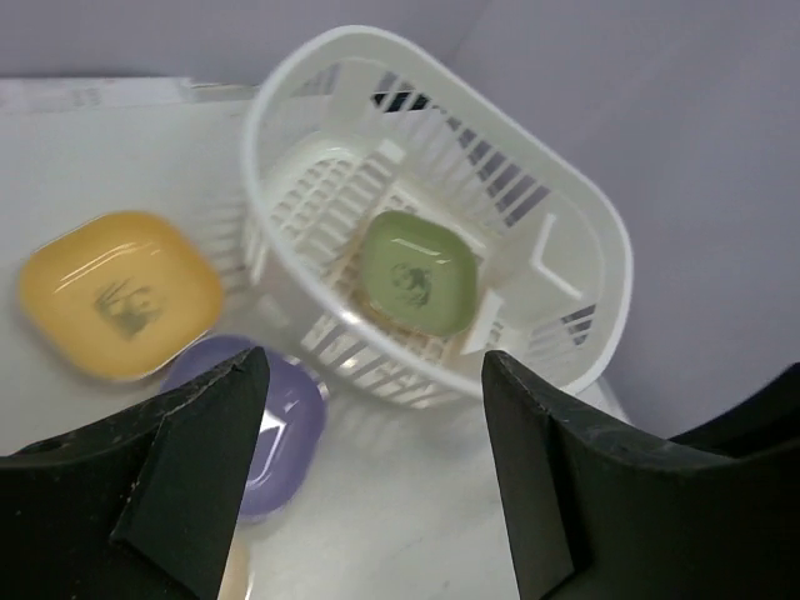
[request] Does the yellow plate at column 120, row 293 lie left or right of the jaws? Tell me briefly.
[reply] Going by the photo, left.
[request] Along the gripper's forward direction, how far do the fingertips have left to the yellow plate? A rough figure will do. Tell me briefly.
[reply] Around 0.21 m to go.
